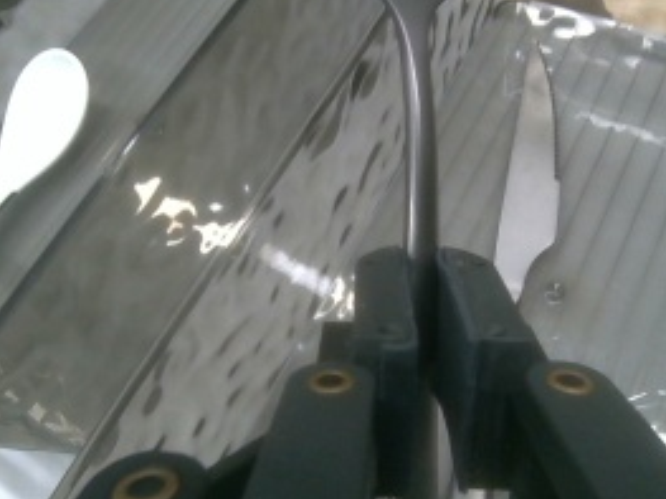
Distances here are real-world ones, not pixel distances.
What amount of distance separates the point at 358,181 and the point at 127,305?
0.087 metres

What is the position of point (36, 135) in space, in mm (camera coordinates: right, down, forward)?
(-130, -50, 251)

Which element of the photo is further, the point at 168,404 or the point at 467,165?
the point at 467,165

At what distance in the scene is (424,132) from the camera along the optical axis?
11.0 cm

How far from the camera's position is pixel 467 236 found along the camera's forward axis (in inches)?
8.15

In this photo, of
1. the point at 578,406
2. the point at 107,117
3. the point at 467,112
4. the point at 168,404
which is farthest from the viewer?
the point at 107,117

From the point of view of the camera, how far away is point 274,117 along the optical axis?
8.45 inches

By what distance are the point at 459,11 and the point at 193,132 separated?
13.7 cm

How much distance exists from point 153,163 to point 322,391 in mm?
122

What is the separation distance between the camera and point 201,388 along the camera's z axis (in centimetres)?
15.5

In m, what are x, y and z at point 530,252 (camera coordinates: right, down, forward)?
(0.073, 0.001, 0.199)

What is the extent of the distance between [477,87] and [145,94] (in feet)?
0.512

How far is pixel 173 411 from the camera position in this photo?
0.147 meters

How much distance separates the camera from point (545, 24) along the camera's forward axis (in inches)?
9.46

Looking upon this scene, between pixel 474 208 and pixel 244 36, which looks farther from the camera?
pixel 474 208

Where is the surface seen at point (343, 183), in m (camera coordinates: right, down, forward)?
(0.004, -0.022, 0.182)

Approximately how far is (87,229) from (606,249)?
17.2cm

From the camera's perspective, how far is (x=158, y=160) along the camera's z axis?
0.557 feet

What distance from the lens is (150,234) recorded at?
18.0cm

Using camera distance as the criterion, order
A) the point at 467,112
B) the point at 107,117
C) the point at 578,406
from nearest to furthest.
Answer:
1. the point at 578,406
2. the point at 467,112
3. the point at 107,117

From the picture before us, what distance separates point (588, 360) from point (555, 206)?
59 millimetres

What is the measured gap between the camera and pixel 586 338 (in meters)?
0.183

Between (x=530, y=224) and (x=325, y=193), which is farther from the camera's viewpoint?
(x=530, y=224)
